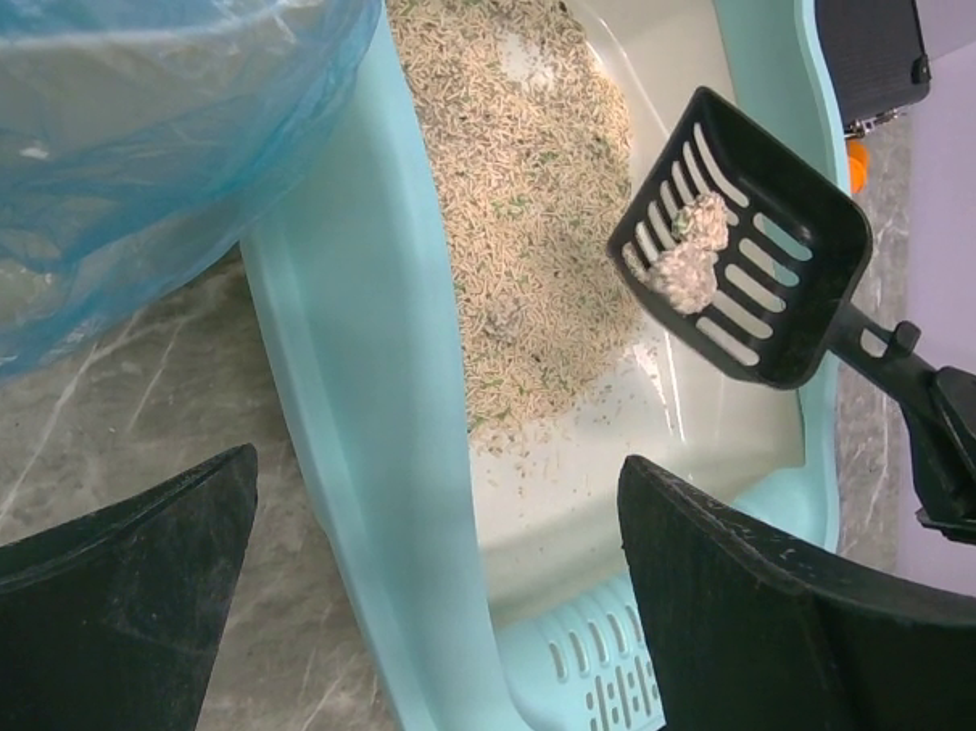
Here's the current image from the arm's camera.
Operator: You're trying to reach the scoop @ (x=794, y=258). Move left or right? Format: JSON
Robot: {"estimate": "right"}
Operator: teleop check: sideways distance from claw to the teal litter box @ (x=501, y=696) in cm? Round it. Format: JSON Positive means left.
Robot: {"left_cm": -2}
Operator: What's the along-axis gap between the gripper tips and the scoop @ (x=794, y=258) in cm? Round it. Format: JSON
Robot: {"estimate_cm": 16}
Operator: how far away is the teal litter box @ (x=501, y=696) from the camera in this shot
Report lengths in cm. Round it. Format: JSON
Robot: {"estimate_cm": 26}
